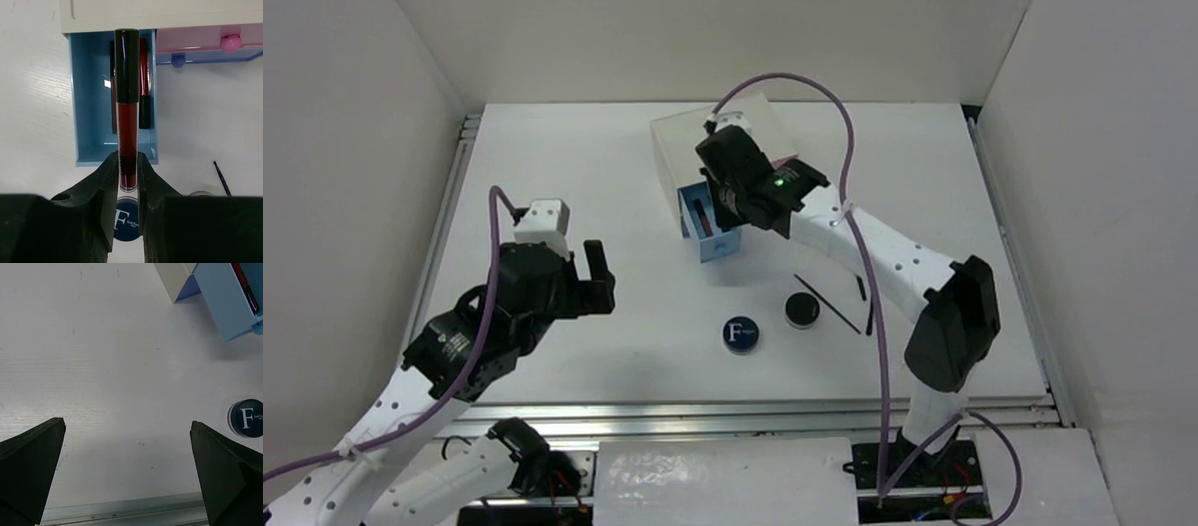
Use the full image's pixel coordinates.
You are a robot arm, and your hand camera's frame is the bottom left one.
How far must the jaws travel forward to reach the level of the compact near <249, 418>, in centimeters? 13.6
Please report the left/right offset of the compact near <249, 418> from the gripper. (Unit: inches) 7.5 right
